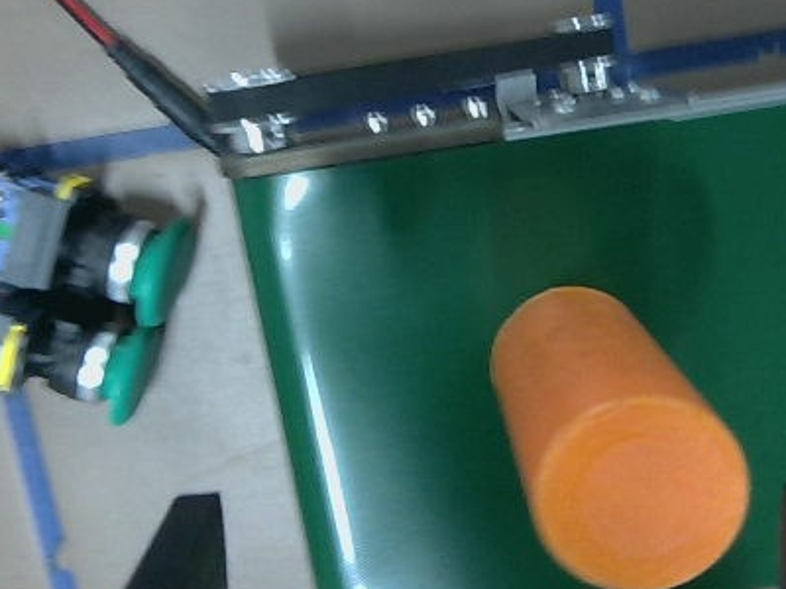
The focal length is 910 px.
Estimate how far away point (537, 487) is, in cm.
20.2
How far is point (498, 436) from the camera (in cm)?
27.1
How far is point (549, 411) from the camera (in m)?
0.21
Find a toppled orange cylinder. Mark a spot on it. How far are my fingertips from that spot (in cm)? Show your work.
Where the fingertips would meet: at (494, 507), depth ≈ 16.0 cm
Toppled orange cylinder: at (635, 474), depth ≈ 20.0 cm
Forward = object depth − fingertip depth = 20.0 − 16.0 = 4.0 cm
Right of the fingertips ≈ 3.4 cm
Down from the fingertips ≈ 0.7 cm
Total distance = √(forward² + right² + down²) = √(4.0² + 3.4² + 0.7²) = 5.3 cm
